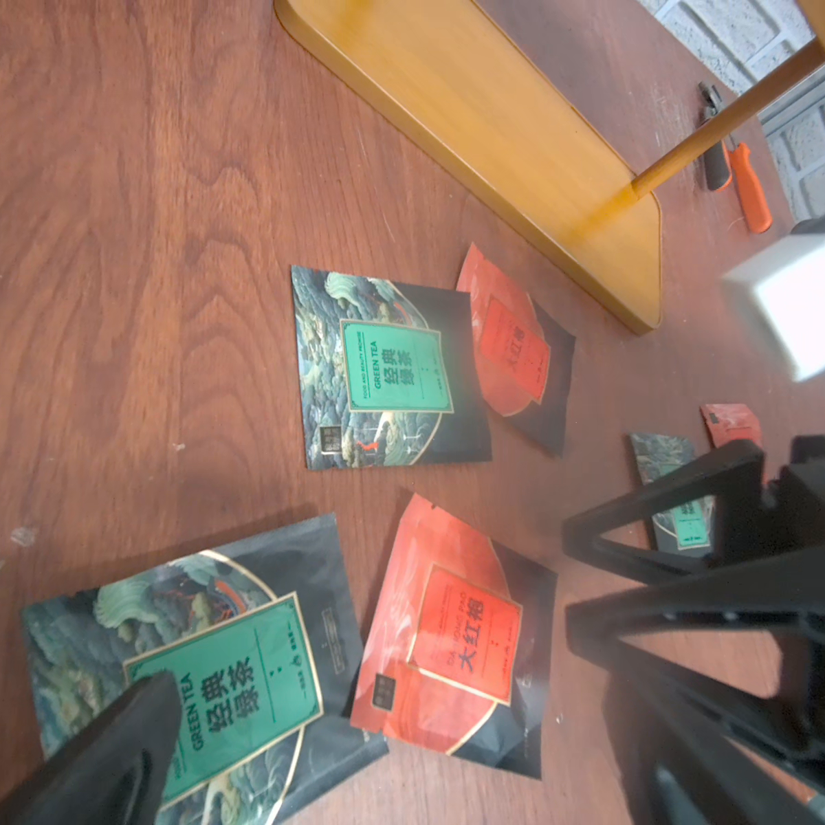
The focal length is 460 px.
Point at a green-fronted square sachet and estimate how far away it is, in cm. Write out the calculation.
Location: (243, 668)
Edge pixels: (202, 632), (253, 756)
Span in pixels = sqrt((253 - 202)**2 + (756 - 632)**2) = 134 px
Physical span ~ 3.8 cm
Distance from the camera = focal length * physical span / span in pixels = 460 * 3.8 / 134 = 13.0 cm
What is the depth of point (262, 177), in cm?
19.7
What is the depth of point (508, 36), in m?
0.32
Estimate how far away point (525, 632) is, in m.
0.21
